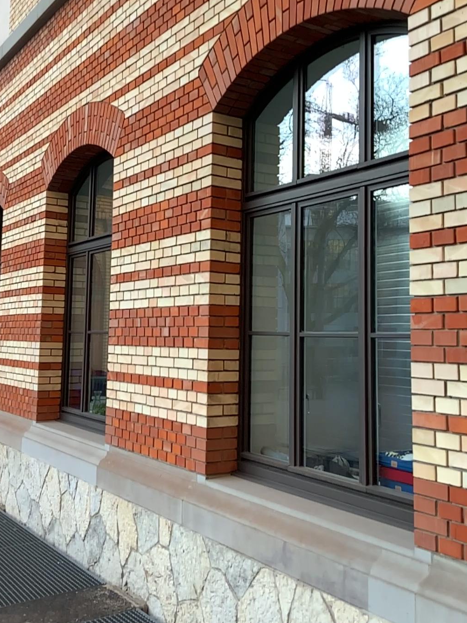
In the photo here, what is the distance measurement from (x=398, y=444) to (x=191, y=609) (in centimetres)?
167

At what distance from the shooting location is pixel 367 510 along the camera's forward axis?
372cm

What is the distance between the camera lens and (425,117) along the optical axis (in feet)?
10.4

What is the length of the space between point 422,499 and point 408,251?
1060mm

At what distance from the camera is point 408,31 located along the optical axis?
334 cm

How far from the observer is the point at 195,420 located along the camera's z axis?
15.8ft

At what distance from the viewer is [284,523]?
3.82 m

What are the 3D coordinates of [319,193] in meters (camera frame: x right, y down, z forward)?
(0.50, -0.69, 4.20)

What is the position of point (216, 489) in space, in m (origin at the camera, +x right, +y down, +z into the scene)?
(-0.11, 1.06, 4.44)

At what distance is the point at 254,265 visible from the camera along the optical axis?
493cm

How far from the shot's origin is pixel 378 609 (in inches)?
126

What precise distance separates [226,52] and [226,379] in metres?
2.10

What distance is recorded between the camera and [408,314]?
3.21 m

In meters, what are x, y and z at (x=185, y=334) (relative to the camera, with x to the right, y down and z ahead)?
(-0.32, 0.15, 4.90)

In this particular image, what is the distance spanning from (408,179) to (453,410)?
3.33 feet

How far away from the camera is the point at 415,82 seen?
10.6 ft
